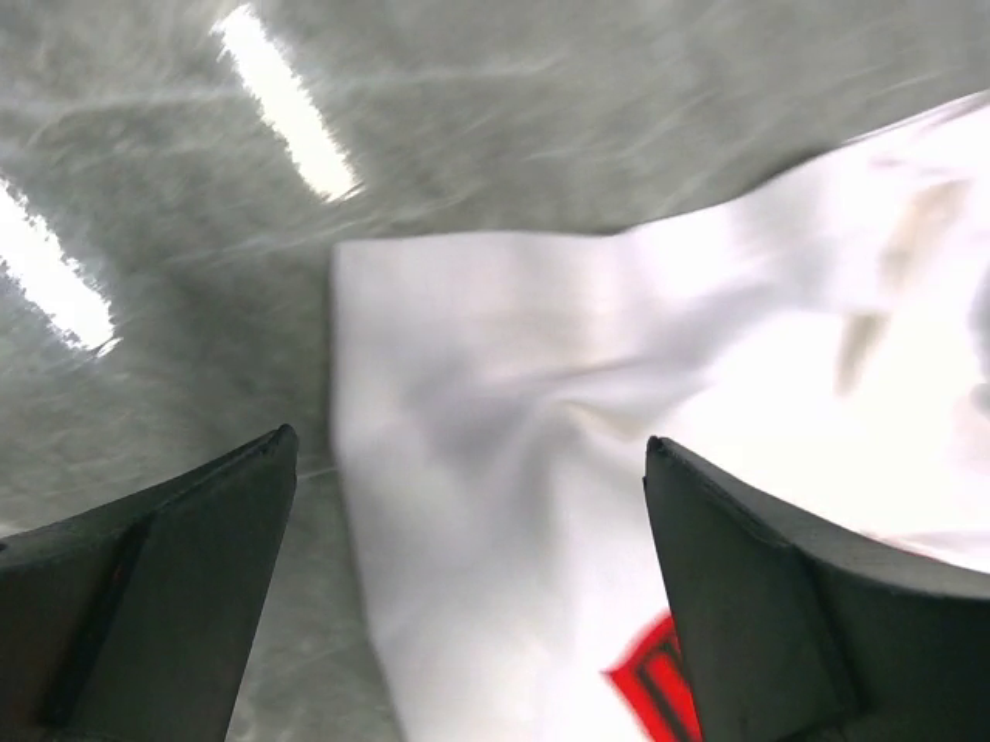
Question: How far across, left or right, is the white cloth at (514,367) from the jaws?
Answer: 1.2 centimetres to the right

Question: How far should I advance the hand so its fingertips are level with the white cloth at (514,367)?
Answer: 4.7 centimetres

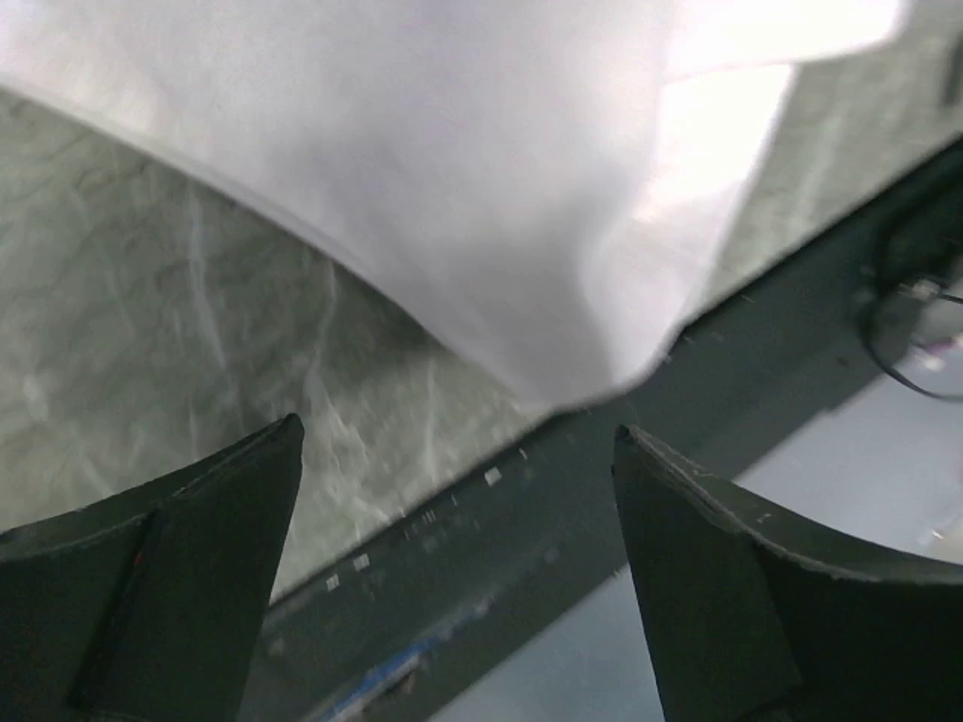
Question: How far across, left or right, is the cloth at (530,169) from the jaws?
Answer: 1.8 centimetres to the right

Question: How far should I advance the hand so its fingertips are level with the cloth at (530,169)?
Answer: 5.5 centimetres

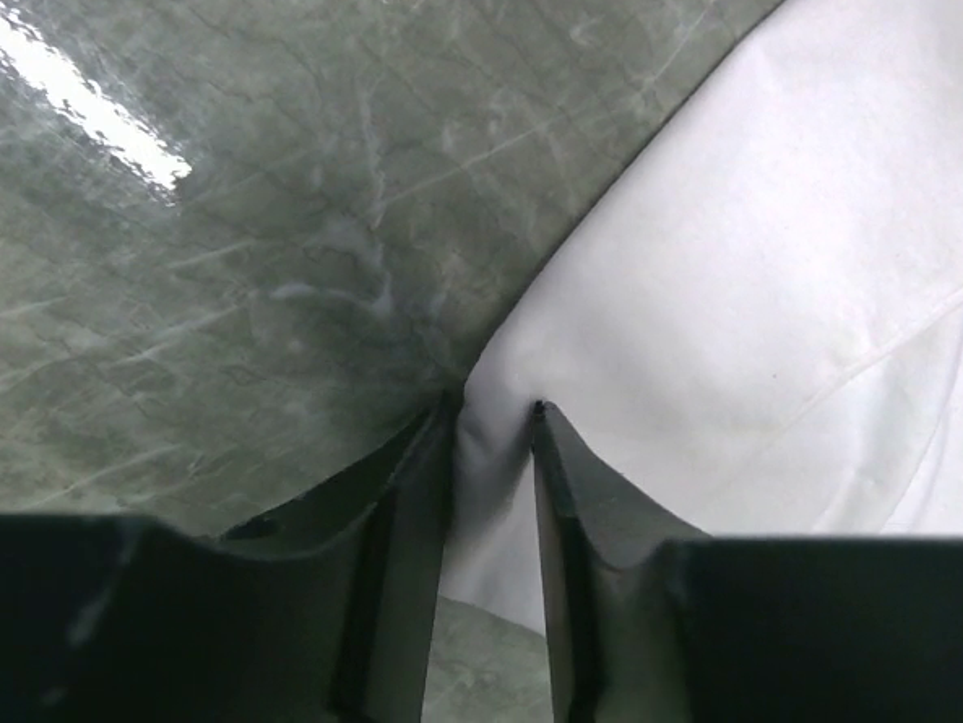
Question: How far across, left or right, is the cloth at (785,325) from the jaws?
Answer: 7.7 centimetres to the right

Question: How far should I advance the hand so its fingertips are level with the cloth at (785,325)?
Answer: 2.9 centimetres

